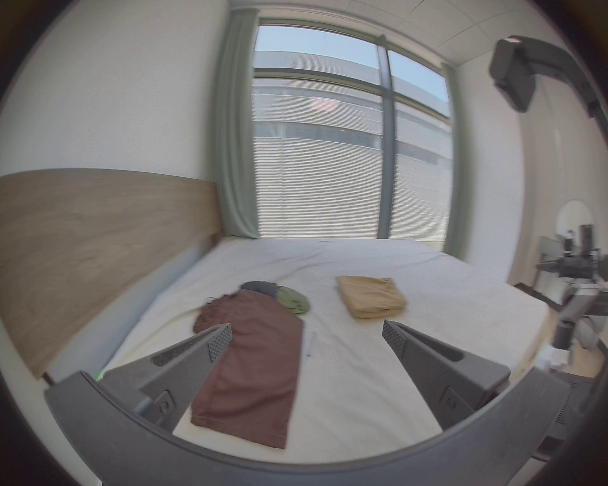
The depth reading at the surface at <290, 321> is 456 millimeters.
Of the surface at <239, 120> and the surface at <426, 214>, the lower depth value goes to the surface at <239, 120>.
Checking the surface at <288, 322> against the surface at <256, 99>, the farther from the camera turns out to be the surface at <256, 99>.
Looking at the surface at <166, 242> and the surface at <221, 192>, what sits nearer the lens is the surface at <166, 242>.
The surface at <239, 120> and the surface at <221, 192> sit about 611 millimeters from each other.
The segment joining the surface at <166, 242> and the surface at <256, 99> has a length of 1484 millimeters.
